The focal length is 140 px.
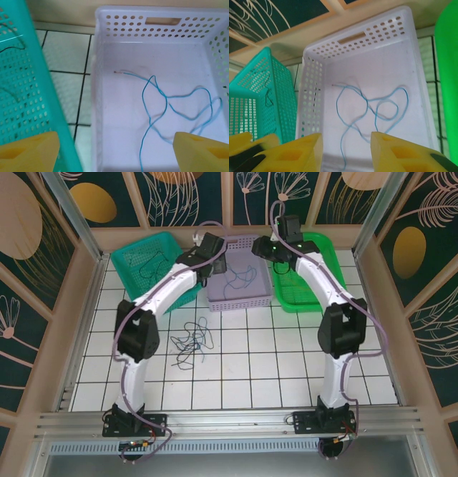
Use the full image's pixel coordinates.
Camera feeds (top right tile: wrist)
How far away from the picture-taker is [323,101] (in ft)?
1.249

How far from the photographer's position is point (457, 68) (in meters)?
0.184

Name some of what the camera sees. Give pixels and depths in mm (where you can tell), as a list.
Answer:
- thin dark cable [268, 90]
- teal basket [282, 89]: 388 mm
- loose blue cable [367, 100]
- bright green basket [447, 71]: 177 mm

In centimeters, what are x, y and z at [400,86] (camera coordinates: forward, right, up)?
(29.1, 11.8, 0.2)

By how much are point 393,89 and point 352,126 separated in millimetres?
123

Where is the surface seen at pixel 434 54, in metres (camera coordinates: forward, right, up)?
(0.276, 0.179, 0.065)

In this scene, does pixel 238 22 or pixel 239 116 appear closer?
pixel 238 22

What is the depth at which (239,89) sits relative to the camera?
0.516m

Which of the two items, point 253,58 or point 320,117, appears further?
point 253,58

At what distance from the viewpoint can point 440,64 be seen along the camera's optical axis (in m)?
0.184

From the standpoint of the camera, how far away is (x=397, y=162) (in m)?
0.057

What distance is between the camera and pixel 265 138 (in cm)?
17.4

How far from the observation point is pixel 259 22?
1.179ft

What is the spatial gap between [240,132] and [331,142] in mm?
327

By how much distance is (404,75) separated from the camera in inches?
11.50

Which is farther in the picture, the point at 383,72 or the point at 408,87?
the point at 383,72

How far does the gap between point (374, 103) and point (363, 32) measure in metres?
0.157

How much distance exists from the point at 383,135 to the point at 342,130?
26.3 centimetres
